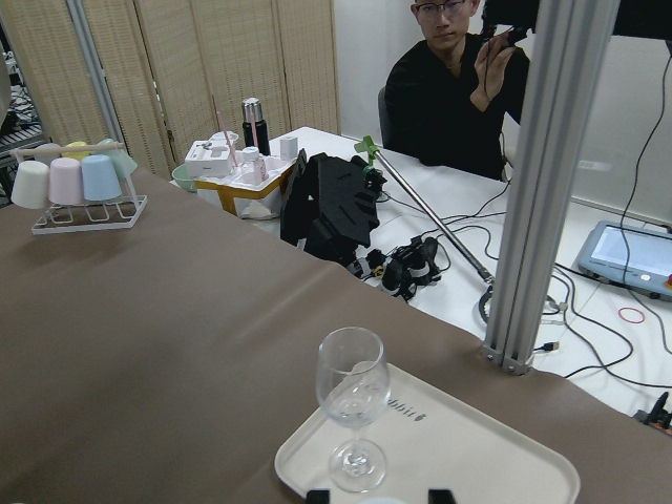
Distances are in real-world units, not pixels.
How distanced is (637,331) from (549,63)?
627 mm

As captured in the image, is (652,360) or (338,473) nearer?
(338,473)

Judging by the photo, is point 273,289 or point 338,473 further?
point 273,289

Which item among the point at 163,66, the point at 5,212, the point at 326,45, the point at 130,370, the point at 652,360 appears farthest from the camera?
the point at 326,45

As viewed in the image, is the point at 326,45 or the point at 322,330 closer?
the point at 322,330

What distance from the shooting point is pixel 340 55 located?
3.057 meters

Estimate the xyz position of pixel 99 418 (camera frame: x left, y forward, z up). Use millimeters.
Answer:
(329, 671, -233)

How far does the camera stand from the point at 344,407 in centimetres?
47.9

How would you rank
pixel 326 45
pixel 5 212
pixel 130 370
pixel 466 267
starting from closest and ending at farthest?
pixel 130 370 < pixel 466 267 < pixel 5 212 < pixel 326 45

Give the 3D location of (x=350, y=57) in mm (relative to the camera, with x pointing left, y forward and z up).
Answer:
(-80, 3020, 1203)

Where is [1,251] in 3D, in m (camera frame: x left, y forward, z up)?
(0.728, 1.050, -0.002)

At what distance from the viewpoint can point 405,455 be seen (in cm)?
59.4

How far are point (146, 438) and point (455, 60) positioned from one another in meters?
1.344

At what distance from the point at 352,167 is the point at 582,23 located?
0.744 meters

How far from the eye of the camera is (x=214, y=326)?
2.657 feet

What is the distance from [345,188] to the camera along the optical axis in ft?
3.586

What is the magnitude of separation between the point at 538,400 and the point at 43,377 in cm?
72.2

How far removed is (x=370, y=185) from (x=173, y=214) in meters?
0.498

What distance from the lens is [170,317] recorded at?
835 millimetres

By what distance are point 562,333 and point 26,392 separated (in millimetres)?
891

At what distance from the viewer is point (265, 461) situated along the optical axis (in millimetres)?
602

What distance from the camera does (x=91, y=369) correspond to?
0.748 m

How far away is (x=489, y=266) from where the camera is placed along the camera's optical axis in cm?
106.8
